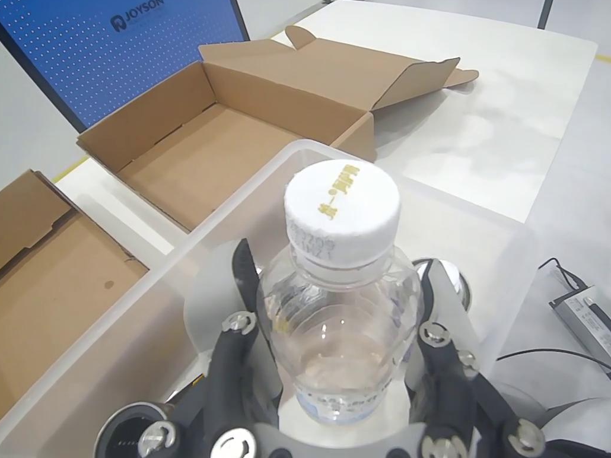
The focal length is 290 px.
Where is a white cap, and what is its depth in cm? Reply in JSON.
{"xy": [343, 216], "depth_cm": 7.6}
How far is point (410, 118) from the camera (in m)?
0.396
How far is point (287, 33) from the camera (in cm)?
53.6
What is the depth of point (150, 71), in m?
1.965
